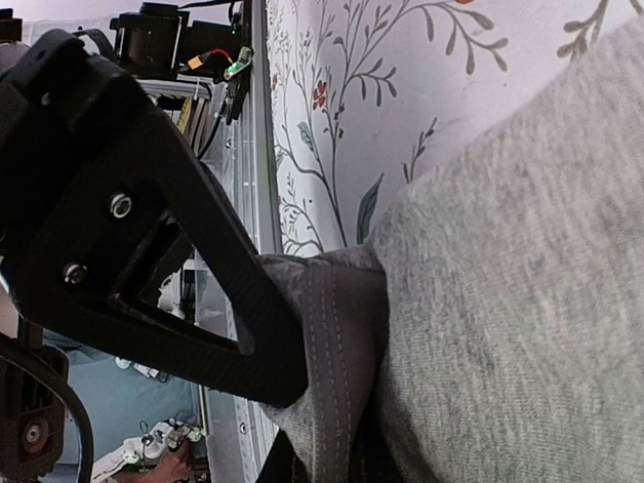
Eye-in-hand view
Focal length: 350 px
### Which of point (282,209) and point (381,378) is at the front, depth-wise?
point (381,378)

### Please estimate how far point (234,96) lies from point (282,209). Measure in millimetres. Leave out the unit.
201

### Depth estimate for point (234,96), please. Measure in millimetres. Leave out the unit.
334

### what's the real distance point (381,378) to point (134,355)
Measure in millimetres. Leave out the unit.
61

